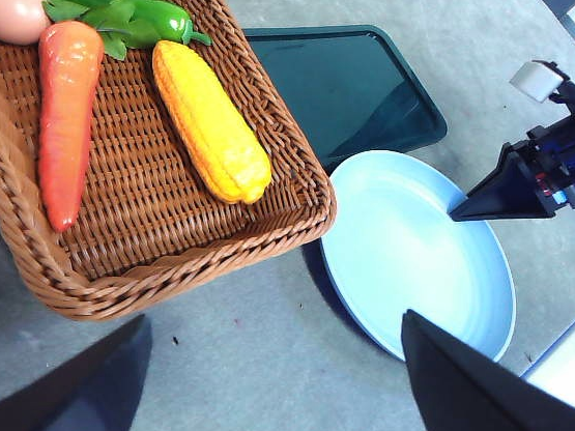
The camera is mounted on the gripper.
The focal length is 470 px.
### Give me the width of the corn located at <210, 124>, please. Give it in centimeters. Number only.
4.3

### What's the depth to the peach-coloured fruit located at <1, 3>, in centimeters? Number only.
29.6

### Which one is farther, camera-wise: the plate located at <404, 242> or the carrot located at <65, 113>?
plate

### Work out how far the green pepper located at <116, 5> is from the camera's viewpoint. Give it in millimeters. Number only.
335

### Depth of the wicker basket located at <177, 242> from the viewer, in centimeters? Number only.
31.0

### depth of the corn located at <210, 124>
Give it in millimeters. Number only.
314

